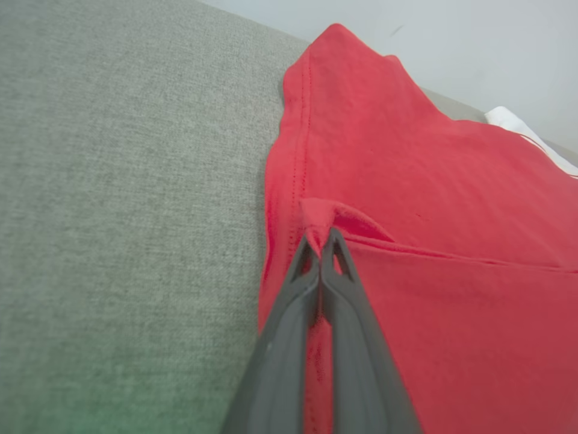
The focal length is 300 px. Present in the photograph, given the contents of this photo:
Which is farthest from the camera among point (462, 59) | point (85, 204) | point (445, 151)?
point (462, 59)

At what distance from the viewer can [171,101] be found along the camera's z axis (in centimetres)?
14.9

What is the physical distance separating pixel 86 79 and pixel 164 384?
0.445ft

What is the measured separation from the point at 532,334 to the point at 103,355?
7.42 inches

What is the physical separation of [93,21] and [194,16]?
0.07 meters

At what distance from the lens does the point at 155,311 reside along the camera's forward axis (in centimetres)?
9.4

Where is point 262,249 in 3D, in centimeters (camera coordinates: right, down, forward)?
(-1.0, 1.3, 11.8)

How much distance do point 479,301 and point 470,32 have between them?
467 millimetres

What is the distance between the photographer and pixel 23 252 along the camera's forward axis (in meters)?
0.09

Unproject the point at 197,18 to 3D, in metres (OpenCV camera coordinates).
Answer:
(-0.064, -0.140, 0.215)

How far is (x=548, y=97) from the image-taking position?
0.51 meters

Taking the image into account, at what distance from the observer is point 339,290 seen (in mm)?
78

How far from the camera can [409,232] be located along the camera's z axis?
154 millimetres

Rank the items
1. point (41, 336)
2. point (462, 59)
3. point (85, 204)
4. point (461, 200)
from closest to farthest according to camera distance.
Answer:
point (41, 336), point (85, 204), point (461, 200), point (462, 59)

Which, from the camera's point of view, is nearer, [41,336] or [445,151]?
[41,336]

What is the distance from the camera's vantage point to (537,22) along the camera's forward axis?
0.41 m

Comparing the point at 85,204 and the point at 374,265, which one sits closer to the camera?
the point at 85,204

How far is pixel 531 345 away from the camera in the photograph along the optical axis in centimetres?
13.3

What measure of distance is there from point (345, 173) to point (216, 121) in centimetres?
7.1

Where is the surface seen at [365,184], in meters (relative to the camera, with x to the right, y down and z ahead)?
(0.043, -0.018, 0.163)

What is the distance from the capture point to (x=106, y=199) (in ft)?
0.36

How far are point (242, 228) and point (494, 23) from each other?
529mm

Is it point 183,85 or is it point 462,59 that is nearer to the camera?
point 183,85
